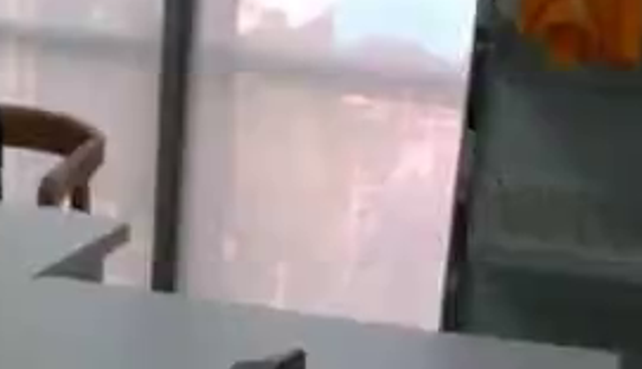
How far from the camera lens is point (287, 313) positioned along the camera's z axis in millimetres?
664

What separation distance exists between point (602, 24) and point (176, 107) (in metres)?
1.134

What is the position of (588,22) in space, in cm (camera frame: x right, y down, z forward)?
(38.3, -23.2, 107.7)

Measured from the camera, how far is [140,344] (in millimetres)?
588

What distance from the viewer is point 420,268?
1844 mm

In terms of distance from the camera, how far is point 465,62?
1736 mm

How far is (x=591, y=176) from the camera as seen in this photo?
4.967 feet

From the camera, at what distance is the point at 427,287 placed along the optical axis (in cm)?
184.6

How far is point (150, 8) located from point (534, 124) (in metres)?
0.982

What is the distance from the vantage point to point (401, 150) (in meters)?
1.813

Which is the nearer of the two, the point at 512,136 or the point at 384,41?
the point at 512,136

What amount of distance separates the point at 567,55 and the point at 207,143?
1051 millimetres

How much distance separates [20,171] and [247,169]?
22.66 inches

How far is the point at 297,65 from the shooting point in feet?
6.082

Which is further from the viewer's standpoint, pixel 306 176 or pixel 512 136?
pixel 306 176

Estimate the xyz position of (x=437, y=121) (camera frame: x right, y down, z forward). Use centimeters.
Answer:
(27.0, -14.4, 177.8)

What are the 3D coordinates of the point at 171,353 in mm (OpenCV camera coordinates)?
(-104, 121, 577)

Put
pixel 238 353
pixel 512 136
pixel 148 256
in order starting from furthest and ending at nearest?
1. pixel 148 256
2. pixel 512 136
3. pixel 238 353

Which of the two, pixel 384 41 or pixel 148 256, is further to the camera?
pixel 148 256

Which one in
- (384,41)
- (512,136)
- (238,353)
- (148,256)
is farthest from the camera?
(148,256)

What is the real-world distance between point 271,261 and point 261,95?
15.92 inches

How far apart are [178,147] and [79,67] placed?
33.5cm

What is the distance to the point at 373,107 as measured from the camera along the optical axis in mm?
1817
